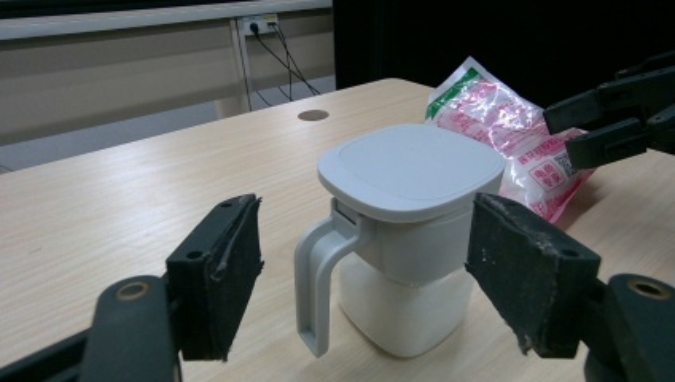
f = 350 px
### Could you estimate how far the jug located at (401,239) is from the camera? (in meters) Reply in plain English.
The range from the camera to the jug located at (401,239) is 0.153 m.

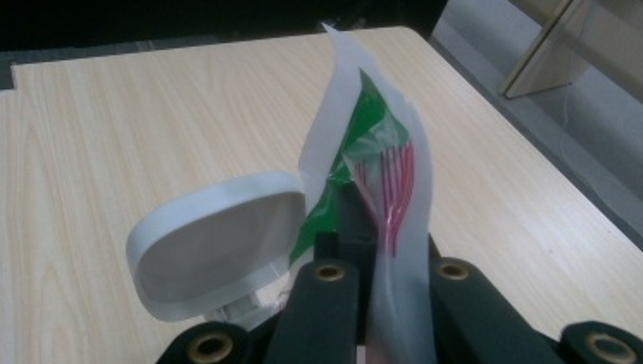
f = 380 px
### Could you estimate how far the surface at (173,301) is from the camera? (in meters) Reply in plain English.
The range from the camera to the surface at (173,301) is 0.161 m.

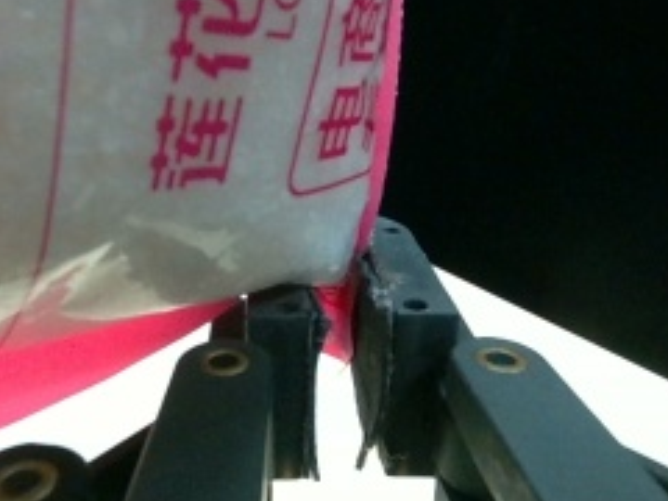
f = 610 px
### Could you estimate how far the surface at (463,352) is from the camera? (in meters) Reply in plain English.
The range from the camera to the surface at (463,352) is 0.076 m.

